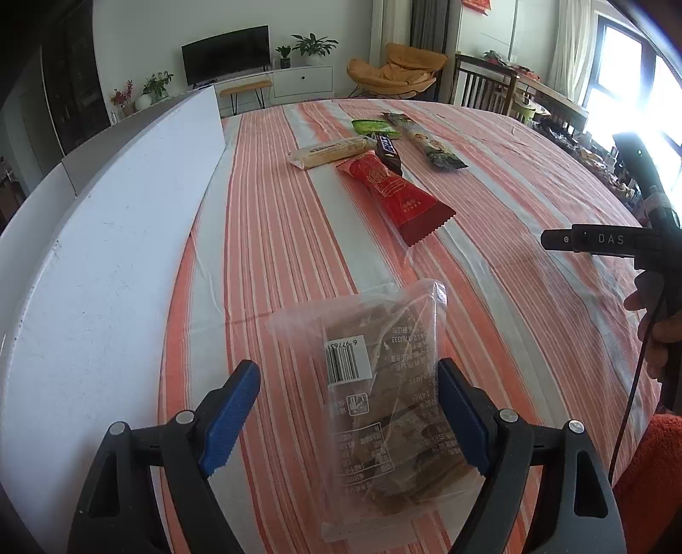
### Tell me how far into the scene the striped counter at pixel (511, 212) sits, measured from the camera. (in m) Tell me briefly.
Approximately 0.229 m.

### Estimate the distance that separates the red packet at pixel (394, 194) and the striped counter at pixel (511, 212). (in m) Tell me briefly.
Roughly 0.141 m in a straight line.

### The point at (208, 389) is how far from the camera (m)? Tell me briefly.
Close to 0.125 m.

### For the point at (333, 90) and the point at (516, 414), how much farther from the camera is the first (m)? Tell me briefly.
2.080 m farther.

### For this image, determine the depth of the red packet at pixel (394, 194). (in m) Answer in a sentence.
The red packet at pixel (394, 194) sits about 0.200 m away.

